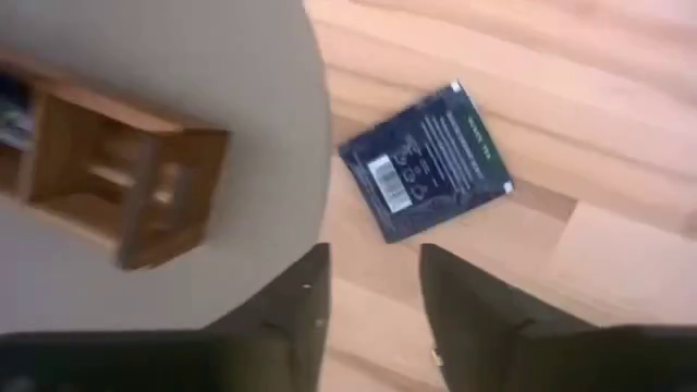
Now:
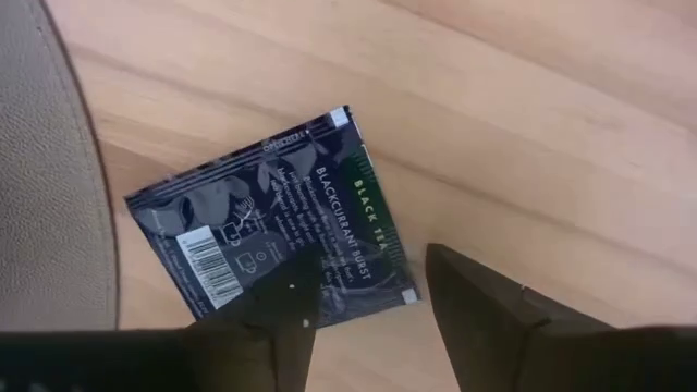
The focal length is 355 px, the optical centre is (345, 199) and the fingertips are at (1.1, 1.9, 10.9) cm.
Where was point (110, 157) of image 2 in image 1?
[333, 122]
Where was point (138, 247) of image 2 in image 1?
[342, 174]
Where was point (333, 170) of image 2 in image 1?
[456, 114]
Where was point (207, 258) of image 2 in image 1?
[387, 174]
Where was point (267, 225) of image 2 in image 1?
[421, 151]
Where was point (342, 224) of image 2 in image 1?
[463, 145]
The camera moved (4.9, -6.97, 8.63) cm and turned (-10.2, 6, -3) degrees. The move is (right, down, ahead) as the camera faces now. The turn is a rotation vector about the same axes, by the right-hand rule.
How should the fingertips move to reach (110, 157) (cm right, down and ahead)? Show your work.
In image 1: (333, 122)
Lens distortion: small
With the camera's turn undone = (333, 122) rotated by (10.2, -6, 3) degrees = (300, 50)
Disparity in x = 300 - 110 = 190 px
Pixels from centre = 300 - 345 = -45 px
Depth = (focal length × move right - pixels from centre × move ahead) / disparity = (355 × 4.9 - (-45) × 8.63) / 190 = (1739.5 - (-388.35)) / 190 = 2127.85 / 190 = 11.2 cm
Right of the camera = (x - centre x) × depth / focal length = (110 - 345) × 11.2 / 355 = -7.4 cm
Down from the camera = (y - centre y) × depth / focal length = (157 - 199) × 11.2 / 355 = -1.3 cm
Offset = (right, down, depth) - fingertips = (-7.4, -1.3, 11.2) - (1.1, 1.9, 10.9) = (-8.5, -3.2, 0.3) cm
Would the fingertips close on that exact spot? no
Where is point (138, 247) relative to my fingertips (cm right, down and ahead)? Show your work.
In image 1: (342, 174)
Lens distortion: small
With the camera's turn undone = (342, 174) rotated by (10.2, -6, 3) degrees = (307, 107)
Disparity in x = 307 - 138 = 169 px
Pixels from centre = 307 - 345 = -38 px
Depth = (focal length × move right - pixels from centre × move ahead) / disparity = (355 × 4.9 - (-38) × 8.63) / 169 = (1739.5 - (-327.94)) / 169 = 2067.44 / 169 = 12.2 cm
Right of the camera = (x - centre x) × depth / focal length = (138 - 345) × 12.2 / 355 = -7.1 cm
Down from the camera = (y - centre y) × depth / focal length = (247 - 199) × 12.2 / 355 = 1.6 cm
Offset = (right, down, depth) - fingertips = (-7.1, 1.6, 12.2) - (1.1, 1.9, 10.9) = (-8.2, -0.3, 1.3) cm
Would the fingertips close on that exact spot? no
